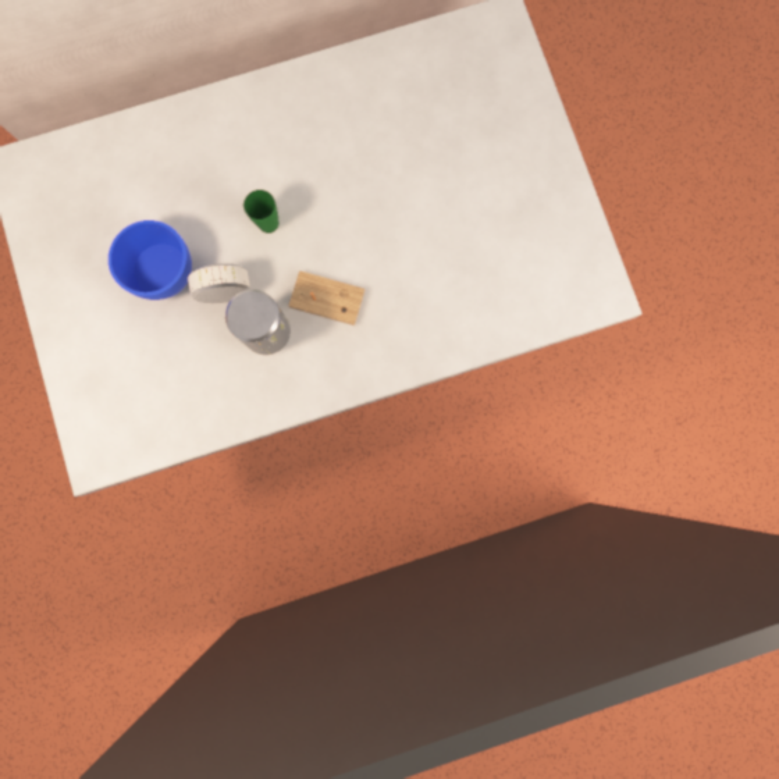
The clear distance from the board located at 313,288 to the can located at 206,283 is 2.4 inches.
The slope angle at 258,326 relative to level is 0°.
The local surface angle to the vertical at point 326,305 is 90°.
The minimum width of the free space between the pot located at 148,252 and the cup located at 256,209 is 3.9 inches.
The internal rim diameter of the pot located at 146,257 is 4.1 inches.
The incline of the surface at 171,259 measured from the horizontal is 0°.
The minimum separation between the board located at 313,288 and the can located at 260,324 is 0.5 inches.
